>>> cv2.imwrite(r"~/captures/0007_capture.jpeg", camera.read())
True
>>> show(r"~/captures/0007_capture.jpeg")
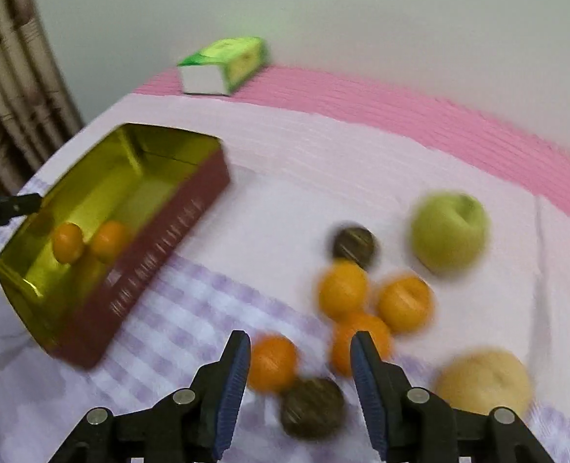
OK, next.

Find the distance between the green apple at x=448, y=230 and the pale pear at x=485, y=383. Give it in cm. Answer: around 10.2 cm
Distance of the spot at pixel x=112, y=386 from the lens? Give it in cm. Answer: around 17.9 cm
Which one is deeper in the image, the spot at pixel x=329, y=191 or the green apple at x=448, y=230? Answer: the spot at pixel x=329, y=191
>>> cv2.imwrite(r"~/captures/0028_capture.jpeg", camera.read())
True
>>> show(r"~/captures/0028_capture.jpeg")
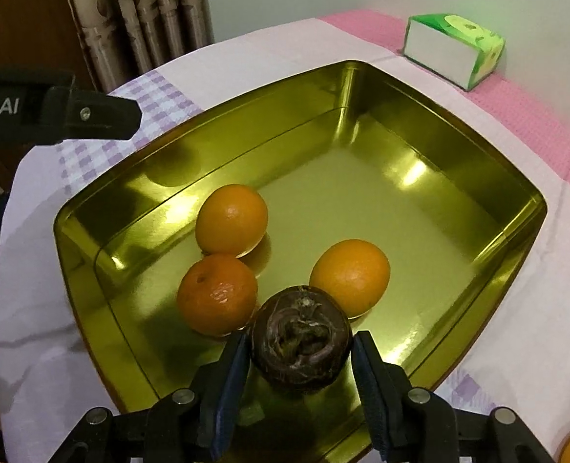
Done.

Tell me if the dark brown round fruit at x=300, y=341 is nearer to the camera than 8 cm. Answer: no
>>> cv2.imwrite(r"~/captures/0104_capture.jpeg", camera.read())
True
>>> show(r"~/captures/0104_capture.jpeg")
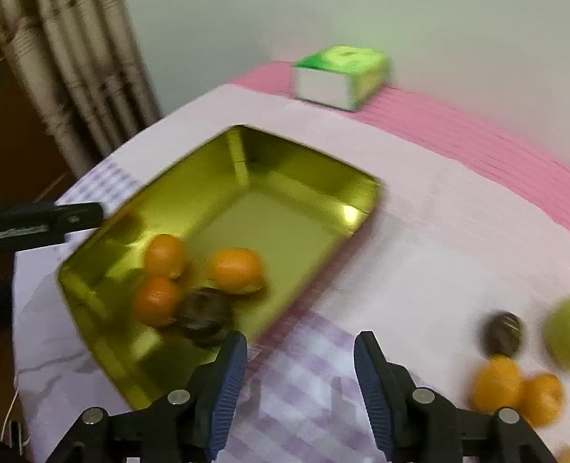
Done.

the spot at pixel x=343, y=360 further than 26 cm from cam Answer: no
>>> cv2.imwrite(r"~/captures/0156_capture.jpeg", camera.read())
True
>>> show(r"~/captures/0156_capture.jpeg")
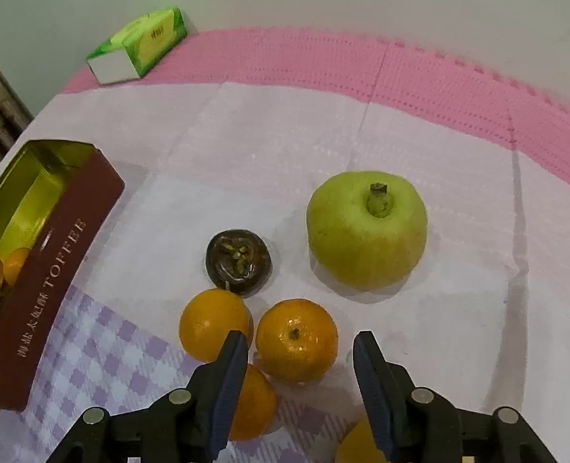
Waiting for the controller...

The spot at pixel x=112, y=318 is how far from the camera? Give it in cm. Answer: around 17.6 cm
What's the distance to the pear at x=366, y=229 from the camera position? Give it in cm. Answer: around 12.5 cm
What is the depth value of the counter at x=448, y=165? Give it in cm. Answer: around 20.7 cm
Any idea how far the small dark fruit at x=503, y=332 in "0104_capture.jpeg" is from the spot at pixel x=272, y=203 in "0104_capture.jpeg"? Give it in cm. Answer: around 22.7 cm
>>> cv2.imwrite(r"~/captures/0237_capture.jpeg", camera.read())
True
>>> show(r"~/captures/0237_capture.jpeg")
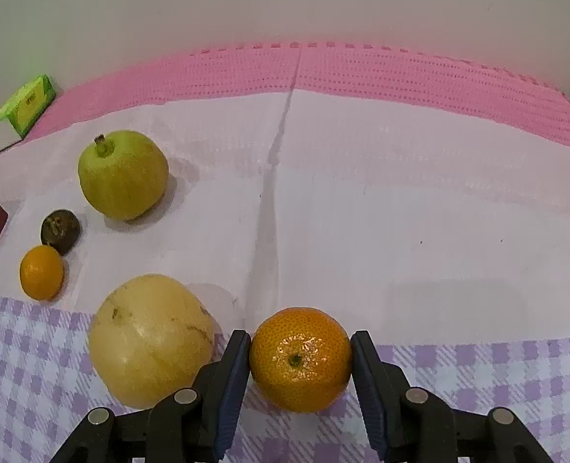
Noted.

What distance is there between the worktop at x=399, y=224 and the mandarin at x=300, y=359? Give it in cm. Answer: around 12.5 cm
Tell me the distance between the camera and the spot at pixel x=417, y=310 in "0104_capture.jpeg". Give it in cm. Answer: around 20.3 cm
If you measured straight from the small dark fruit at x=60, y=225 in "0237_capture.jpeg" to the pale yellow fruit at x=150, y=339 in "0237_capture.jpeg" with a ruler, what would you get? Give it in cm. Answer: around 15.5 cm
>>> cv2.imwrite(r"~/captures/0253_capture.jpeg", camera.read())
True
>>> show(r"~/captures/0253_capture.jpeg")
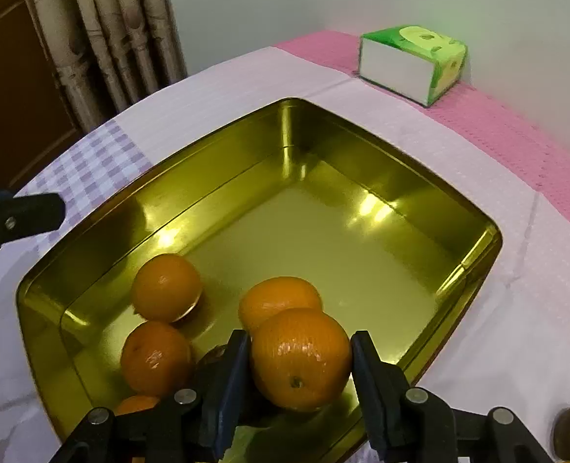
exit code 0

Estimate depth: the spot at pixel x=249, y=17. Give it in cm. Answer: around 56.6 cm
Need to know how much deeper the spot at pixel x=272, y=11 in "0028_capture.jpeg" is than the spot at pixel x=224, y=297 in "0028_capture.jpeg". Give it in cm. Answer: around 49.5 cm
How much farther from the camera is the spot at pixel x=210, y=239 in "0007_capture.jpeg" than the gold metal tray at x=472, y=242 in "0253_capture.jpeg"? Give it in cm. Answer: 10.2 cm
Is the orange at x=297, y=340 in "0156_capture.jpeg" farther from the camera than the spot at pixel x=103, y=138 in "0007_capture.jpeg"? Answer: no
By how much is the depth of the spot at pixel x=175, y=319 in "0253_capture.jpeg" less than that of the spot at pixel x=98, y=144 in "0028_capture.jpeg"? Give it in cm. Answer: 8.4 cm
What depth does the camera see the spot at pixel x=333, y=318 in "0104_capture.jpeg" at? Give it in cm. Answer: around 20.8 cm
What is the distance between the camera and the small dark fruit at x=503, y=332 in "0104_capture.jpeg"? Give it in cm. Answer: around 16.2 cm
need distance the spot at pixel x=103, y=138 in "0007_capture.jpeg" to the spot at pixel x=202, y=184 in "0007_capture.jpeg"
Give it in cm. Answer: around 17.4 cm
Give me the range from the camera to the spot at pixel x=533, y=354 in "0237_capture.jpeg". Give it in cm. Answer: around 12.8 cm
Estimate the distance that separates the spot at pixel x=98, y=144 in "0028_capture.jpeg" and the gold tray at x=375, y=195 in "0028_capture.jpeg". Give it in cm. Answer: around 24.1 cm
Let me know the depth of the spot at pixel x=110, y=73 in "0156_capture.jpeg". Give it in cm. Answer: around 34.0 cm
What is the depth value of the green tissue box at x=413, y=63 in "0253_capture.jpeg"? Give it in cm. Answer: around 26.3 cm
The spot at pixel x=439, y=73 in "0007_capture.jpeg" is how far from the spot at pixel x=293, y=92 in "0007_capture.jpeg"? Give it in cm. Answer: around 22.2 cm
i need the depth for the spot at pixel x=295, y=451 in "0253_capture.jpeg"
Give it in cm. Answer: around 11.9 cm
